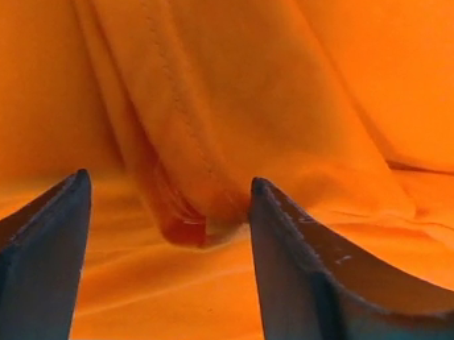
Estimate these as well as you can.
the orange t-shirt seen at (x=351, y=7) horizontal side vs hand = right
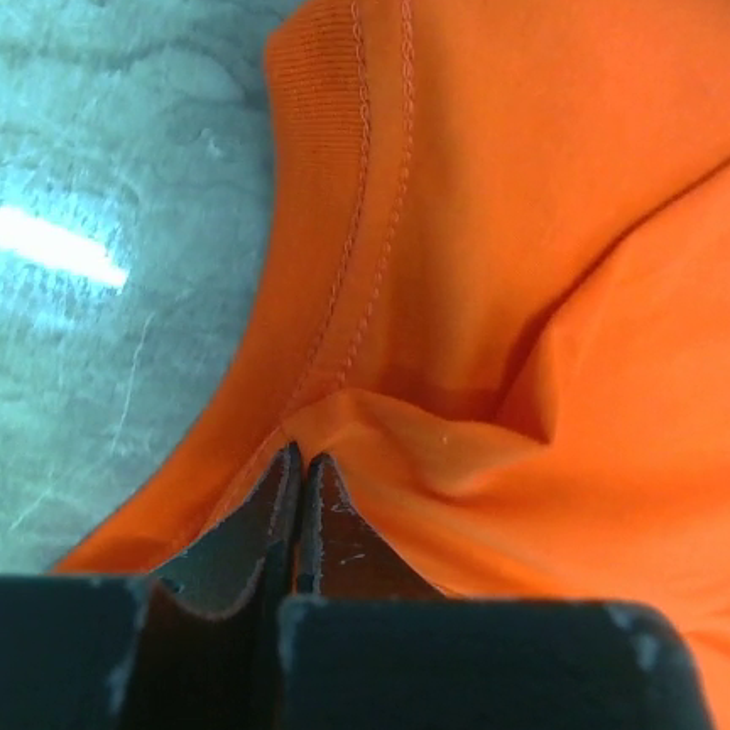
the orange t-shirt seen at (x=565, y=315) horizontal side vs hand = right
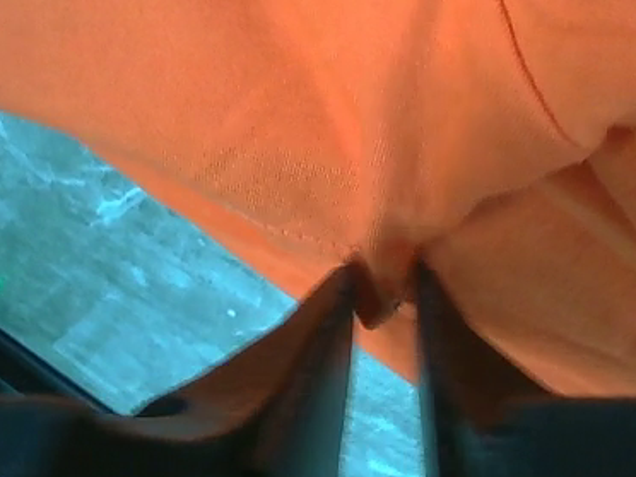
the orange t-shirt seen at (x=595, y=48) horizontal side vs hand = right
